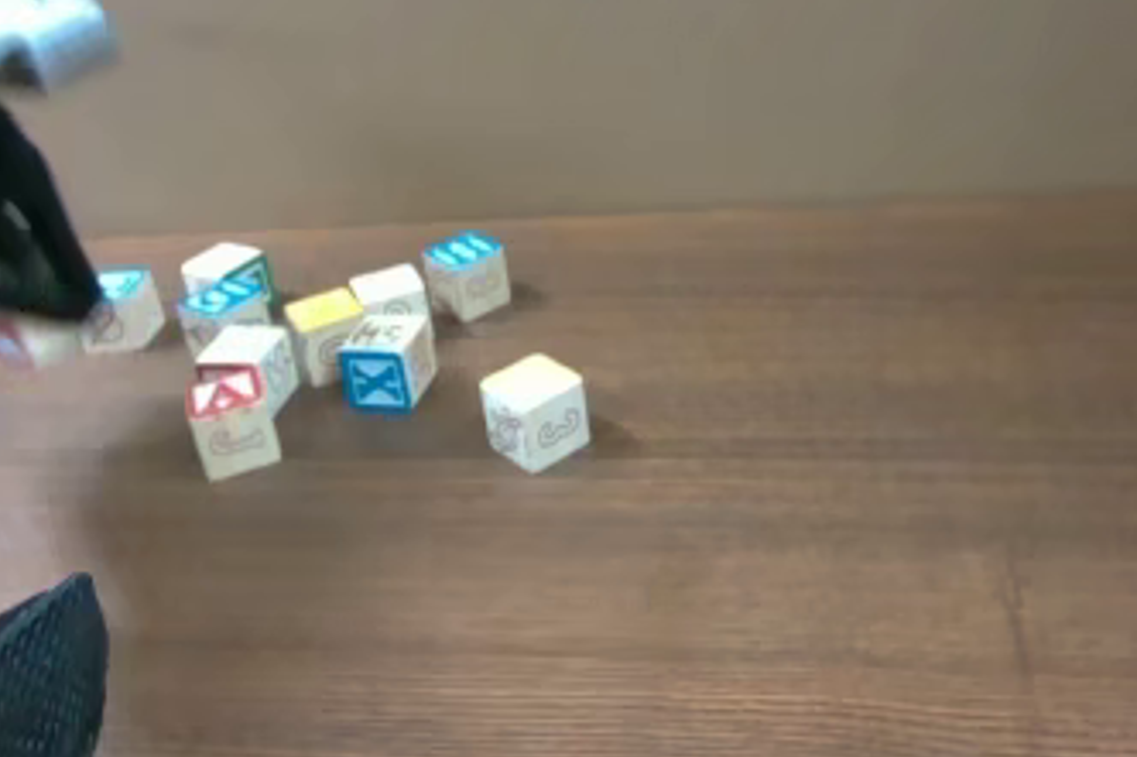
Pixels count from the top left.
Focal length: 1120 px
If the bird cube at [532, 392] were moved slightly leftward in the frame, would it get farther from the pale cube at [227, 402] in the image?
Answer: no
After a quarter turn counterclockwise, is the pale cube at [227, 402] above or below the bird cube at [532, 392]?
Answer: below
